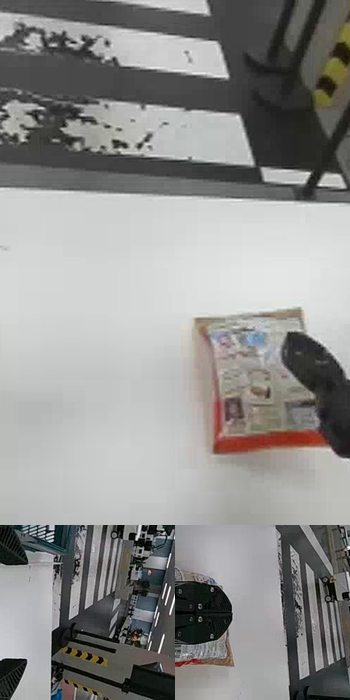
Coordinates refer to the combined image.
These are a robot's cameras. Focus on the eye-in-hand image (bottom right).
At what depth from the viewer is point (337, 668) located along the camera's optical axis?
4.240 m

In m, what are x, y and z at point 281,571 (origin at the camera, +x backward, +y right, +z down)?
(-2.333, 0.280, -0.613)

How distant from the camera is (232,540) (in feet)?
1.418

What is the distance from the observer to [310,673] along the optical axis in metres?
2.636

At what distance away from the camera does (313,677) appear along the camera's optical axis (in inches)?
107.38

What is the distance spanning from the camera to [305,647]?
2.614 meters

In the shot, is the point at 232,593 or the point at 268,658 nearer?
the point at 232,593

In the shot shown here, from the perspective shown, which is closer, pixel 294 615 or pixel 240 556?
pixel 240 556

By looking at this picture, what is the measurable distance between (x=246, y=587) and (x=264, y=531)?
0.266 metres

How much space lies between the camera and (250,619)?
437 mm

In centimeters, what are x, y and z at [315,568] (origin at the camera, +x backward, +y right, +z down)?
(-398.4, 137.8, -115.2)

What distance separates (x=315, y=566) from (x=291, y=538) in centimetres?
140.7

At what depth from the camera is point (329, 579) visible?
418.2 cm

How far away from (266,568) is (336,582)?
13.462 feet

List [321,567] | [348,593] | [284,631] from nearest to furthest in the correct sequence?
[284,631] < [348,593] < [321,567]

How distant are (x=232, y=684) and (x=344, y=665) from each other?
19.276 feet

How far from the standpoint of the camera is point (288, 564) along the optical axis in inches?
102.43

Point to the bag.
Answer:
(206, 651)
